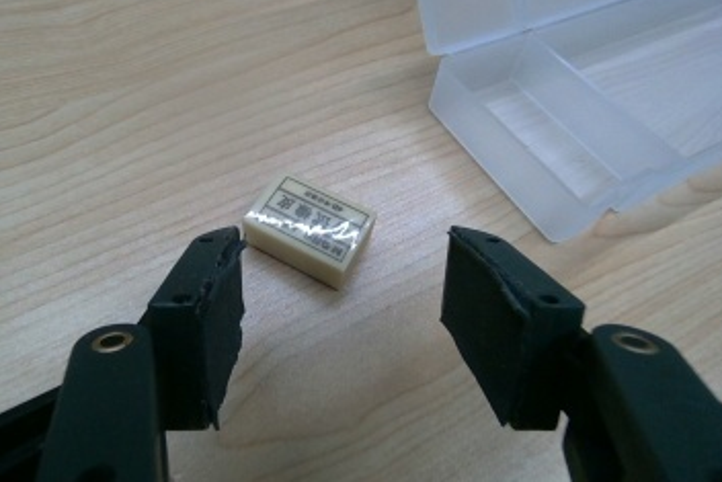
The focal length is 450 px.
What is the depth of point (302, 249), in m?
0.121
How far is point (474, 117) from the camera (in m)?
0.148
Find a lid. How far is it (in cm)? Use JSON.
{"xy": [472, 17], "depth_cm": 15.5}
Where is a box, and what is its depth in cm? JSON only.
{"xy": [583, 97], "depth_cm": 15.4}
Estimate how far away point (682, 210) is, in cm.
14.7
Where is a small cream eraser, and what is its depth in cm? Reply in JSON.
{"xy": [306, 224], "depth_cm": 12.4}
